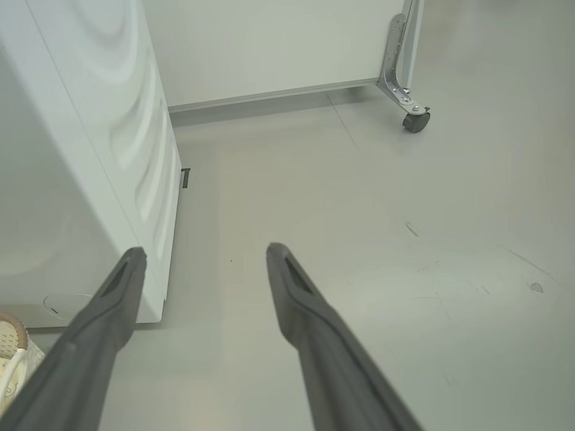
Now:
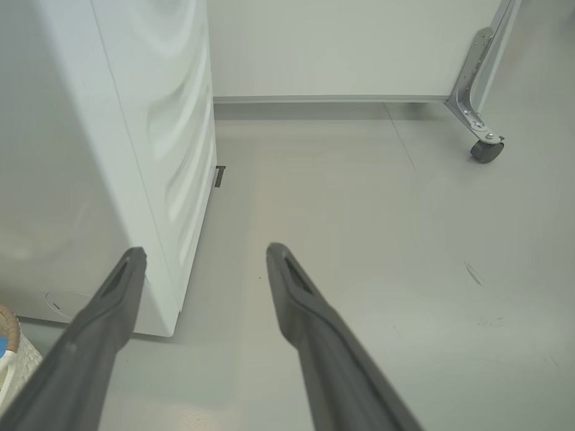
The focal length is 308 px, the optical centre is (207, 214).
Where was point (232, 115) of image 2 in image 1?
[189, 121]
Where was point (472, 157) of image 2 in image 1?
[405, 129]
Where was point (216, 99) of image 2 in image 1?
[172, 109]
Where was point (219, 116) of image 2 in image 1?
[177, 124]
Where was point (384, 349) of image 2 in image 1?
[341, 301]
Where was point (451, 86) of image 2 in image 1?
[379, 69]
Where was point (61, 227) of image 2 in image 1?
[51, 236]
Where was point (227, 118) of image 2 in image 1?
[185, 124]
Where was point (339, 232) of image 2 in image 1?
[296, 211]
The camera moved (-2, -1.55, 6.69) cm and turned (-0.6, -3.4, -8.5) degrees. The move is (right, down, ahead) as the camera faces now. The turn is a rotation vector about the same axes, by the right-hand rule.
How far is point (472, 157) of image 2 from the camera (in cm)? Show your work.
Match in image 1: (405, 129)
Lens distortion: too large to triangulate
Depth ≈ 68.5 cm
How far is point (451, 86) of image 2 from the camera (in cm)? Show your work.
Match in image 1: (379, 69)
Lens distortion: too large to triangulate
Depth ≈ 73.7 cm
